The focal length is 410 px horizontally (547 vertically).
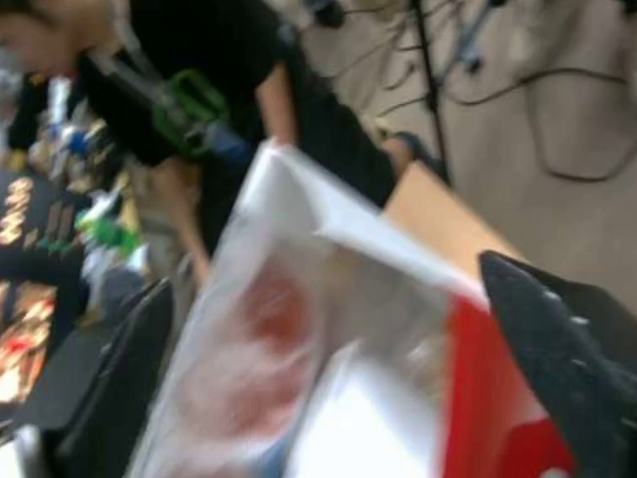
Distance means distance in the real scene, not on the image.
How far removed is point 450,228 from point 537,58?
98.3 cm

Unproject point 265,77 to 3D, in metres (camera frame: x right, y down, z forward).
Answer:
(-0.149, -0.333, 1.126)

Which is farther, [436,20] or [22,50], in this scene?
[436,20]

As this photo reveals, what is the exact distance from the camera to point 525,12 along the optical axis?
1.350 meters

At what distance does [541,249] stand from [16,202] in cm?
167.3

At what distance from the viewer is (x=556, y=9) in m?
1.299

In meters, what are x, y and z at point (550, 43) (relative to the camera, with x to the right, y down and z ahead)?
(0.713, -0.452, 1.314)

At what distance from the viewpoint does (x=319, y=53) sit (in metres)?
2.209

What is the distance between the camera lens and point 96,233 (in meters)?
1.442

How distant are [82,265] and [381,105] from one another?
1.296 m

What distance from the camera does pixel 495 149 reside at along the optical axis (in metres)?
1.395

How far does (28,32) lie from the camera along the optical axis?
0.855 meters

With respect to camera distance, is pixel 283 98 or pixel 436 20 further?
pixel 436 20

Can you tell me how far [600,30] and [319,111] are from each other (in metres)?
0.841

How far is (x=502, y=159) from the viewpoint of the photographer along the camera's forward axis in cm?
137.0

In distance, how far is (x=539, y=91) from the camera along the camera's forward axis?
4.397ft
